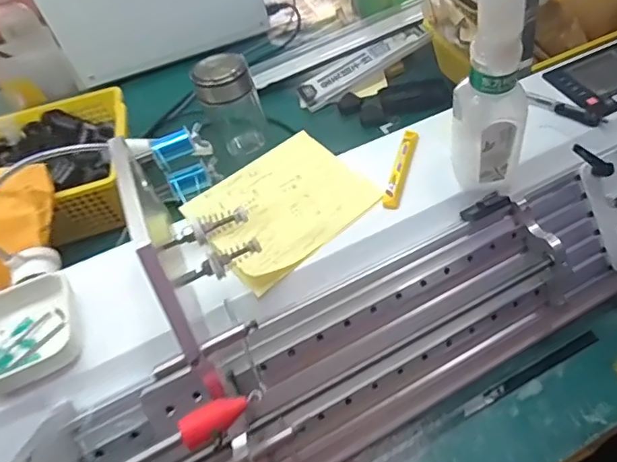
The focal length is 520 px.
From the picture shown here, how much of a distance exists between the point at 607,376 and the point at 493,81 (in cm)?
30.9

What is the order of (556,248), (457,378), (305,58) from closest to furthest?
(556,248), (457,378), (305,58)

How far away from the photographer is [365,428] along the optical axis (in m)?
0.469

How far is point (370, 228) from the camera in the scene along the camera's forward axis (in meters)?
0.484

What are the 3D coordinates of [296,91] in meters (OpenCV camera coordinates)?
(-0.017, -0.232, 0.858)

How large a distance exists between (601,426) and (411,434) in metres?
0.174

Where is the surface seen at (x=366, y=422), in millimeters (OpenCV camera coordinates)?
(53, 163, 467)

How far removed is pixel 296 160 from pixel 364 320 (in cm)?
18.4

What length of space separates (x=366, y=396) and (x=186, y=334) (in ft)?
0.581

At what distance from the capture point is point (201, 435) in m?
0.351

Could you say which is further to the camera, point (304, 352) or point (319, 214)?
point (319, 214)

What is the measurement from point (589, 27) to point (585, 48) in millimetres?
55

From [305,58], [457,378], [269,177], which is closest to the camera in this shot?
[457,378]

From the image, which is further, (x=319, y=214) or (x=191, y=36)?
(x=191, y=36)

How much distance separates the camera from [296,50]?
0.953m

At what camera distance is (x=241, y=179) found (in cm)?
54.1

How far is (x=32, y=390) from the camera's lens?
18.09 inches

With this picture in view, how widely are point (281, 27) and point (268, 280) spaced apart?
2.330 feet

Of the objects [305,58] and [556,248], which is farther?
[305,58]

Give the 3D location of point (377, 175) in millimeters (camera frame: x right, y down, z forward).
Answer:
(70, -55, 512)

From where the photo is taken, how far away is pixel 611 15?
69.3cm

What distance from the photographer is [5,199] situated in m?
0.641

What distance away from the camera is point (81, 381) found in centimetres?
46.3
